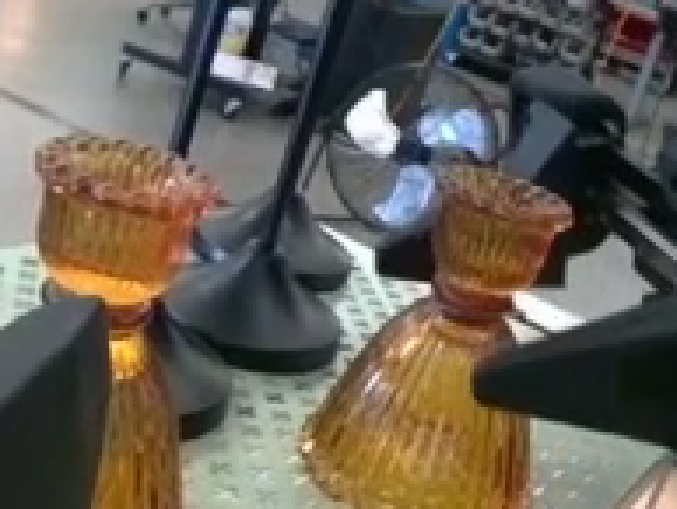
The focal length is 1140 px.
Give me the direct distance from the surface at (222, 359) to the surface at (468, 373). I need it in cm. Just the number. 9.2
the depth at the surface at (222, 359), in cm? Just the number. 37.0
Which is nearer in depth, the surface at (373, 317) or the surface at (468, 373)? surface at (468, 373)
need distance the surface at (373, 317) to the surface at (356, 380)
I need it in cm. Just the number. 11.3
What distance is the surface at (461, 444) from the camera at, in cm? Just the number. 31.0
Between the surface at (461, 444) and the surface at (485, 398), what's the distance, in cm? Just the number. 2.5
The surface at (352, 391) — depth, in cm? Just the number. 32.3
Does the gap between the lens and the surface at (356, 380) exceed 41cm? (Y/N) N
